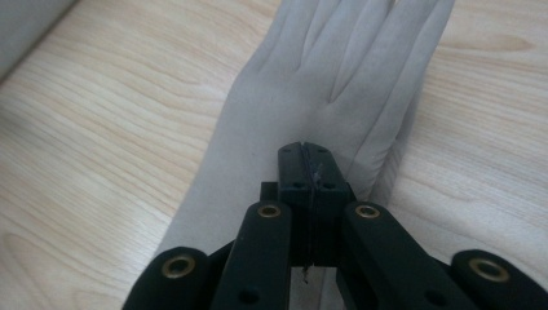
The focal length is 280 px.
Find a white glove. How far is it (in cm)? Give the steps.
Location: (326, 89)
Opposite edges: (230, 91), (396, 166)
Span in the image = sqrt((396 - 230)^2 + (166 - 91)^2) = 182 px
True span: about 10.0 cm
Distance = focal length * true span / span in the image = 280 * 10.0 / 182 = 15.4 cm
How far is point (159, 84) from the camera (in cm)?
17.9
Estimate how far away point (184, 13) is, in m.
0.199
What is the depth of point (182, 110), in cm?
17.0
